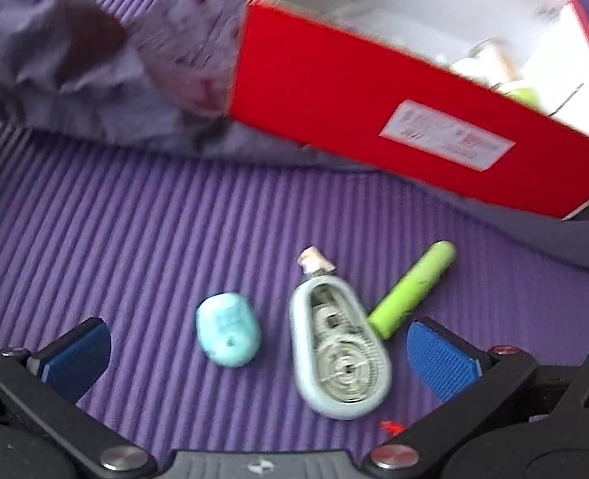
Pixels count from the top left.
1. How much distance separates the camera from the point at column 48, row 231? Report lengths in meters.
about 0.251 meters
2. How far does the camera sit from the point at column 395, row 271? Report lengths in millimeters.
about 294 millimeters
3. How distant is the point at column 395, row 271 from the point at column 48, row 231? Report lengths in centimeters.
about 21.9 centimeters
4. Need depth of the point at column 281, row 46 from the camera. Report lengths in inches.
about 9.4 inches
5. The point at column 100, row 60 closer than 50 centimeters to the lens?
yes
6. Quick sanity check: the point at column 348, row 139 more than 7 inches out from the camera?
yes
